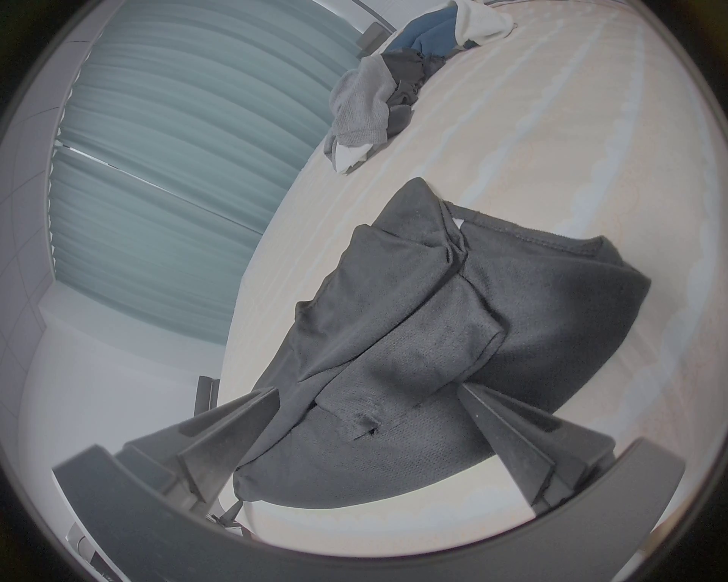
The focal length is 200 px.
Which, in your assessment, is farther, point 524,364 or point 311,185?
point 311,185

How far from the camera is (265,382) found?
0.286m

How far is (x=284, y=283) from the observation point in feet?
1.328

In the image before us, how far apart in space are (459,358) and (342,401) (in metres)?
0.094

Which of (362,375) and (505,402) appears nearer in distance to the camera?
(505,402)

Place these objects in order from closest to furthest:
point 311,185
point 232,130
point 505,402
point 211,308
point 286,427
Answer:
1. point 505,402
2. point 286,427
3. point 311,185
4. point 232,130
5. point 211,308

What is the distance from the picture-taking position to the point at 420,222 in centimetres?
14.5

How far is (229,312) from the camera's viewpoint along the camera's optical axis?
6.163 feet

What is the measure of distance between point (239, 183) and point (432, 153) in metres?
1.485

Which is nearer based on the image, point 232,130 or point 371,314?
point 371,314

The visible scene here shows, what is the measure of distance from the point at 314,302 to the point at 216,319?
2.288 meters

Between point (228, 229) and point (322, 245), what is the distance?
148.8cm

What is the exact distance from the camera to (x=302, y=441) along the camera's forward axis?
0.168 metres

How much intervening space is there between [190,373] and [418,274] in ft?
8.571

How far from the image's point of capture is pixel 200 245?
130.7 centimetres

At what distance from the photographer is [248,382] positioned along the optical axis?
1.375 feet

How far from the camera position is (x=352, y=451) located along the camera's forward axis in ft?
0.394

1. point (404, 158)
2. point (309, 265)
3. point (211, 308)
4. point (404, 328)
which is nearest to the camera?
point (404, 328)

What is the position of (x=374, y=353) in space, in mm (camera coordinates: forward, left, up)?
(137, -8, -44)

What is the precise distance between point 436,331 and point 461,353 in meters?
0.020

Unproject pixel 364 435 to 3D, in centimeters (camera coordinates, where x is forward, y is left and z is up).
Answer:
(11.7, -0.1, -9.9)

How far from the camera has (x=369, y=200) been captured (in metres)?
0.241

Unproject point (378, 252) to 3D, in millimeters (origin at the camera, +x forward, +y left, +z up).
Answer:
(163, -13, 32)
